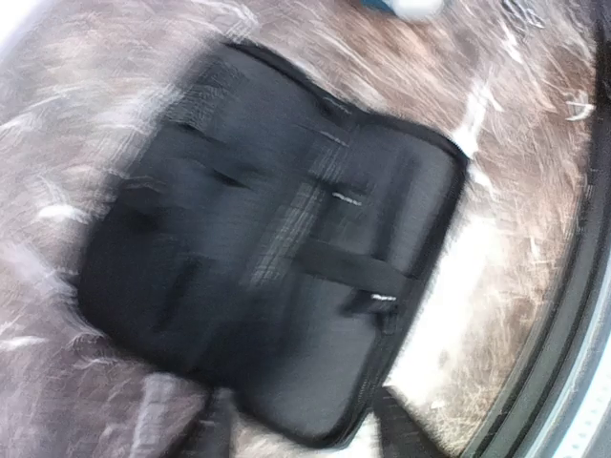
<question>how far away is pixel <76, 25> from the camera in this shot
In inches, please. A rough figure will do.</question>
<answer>11 in</answer>
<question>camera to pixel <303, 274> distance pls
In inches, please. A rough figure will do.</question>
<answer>8 in</answer>
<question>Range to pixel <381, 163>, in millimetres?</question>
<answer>209 mm</answer>
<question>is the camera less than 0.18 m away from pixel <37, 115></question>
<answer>no</answer>
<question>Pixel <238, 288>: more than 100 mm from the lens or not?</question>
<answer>yes</answer>
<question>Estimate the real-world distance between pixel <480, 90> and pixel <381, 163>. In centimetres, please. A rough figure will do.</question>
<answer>12 cm</answer>
